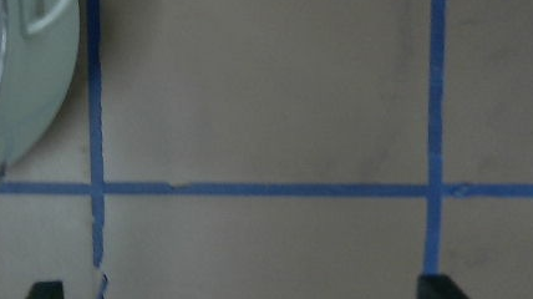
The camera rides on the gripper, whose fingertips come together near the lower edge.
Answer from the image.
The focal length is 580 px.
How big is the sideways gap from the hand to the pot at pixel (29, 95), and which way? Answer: Left: 0.109 meters
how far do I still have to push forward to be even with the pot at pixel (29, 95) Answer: 0.176 meters
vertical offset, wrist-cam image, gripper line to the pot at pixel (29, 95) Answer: Up: 0.033 meters
